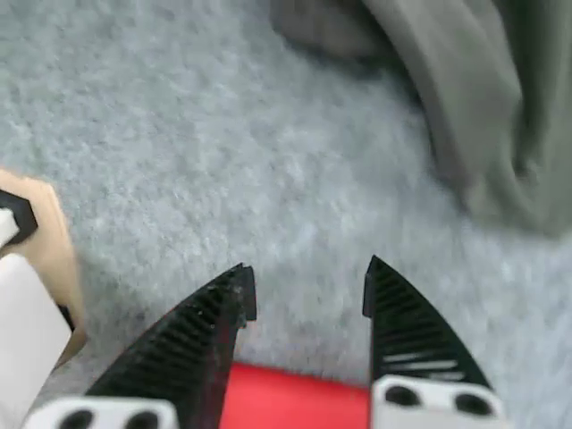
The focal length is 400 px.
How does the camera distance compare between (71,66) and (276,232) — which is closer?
(71,66)

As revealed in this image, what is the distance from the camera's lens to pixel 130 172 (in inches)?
6.32

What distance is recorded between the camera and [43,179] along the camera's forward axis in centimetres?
15.8

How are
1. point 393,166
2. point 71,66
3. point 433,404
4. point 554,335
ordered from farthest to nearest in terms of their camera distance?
point 554,335
point 393,166
point 71,66
point 433,404

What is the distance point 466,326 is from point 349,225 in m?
0.093

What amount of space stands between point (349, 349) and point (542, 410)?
0.145 meters

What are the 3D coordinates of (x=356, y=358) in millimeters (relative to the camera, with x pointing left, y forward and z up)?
(-40, 216, -80)

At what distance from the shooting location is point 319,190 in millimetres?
172

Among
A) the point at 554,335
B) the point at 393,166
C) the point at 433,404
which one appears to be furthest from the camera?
the point at 554,335

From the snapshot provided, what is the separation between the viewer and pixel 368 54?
0.150 metres

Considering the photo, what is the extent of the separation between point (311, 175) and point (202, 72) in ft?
0.191

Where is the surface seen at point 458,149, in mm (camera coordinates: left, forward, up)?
(-74, 169, 24)

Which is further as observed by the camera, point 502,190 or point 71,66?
point 502,190

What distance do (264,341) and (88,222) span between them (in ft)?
0.330

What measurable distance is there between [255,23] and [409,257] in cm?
12.2

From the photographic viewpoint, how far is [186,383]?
0.082 meters

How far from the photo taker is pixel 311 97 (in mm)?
155

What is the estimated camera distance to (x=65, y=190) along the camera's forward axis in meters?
0.161

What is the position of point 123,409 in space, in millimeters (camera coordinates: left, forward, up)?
(28, 72, -35)

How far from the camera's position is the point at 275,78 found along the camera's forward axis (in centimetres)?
15.1

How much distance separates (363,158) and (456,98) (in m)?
0.042

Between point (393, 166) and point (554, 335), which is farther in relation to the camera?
point (554, 335)

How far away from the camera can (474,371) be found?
8.1cm
